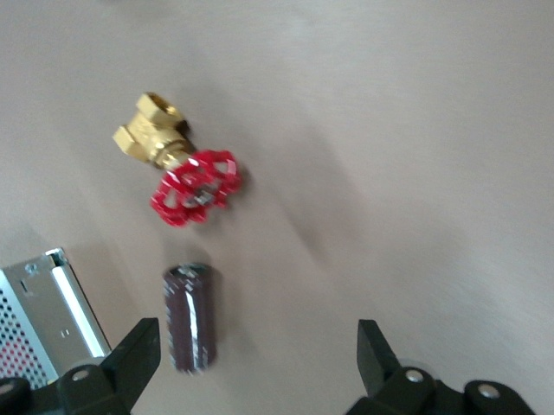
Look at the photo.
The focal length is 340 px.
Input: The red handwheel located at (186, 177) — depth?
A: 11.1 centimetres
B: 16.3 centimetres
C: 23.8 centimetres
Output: B: 16.3 centimetres
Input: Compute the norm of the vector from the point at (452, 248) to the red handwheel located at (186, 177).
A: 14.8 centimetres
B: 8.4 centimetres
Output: A: 14.8 centimetres
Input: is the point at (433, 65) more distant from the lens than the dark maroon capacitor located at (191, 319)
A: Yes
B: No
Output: B: No
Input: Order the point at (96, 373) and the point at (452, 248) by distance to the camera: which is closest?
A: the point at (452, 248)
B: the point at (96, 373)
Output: B: the point at (96, 373)
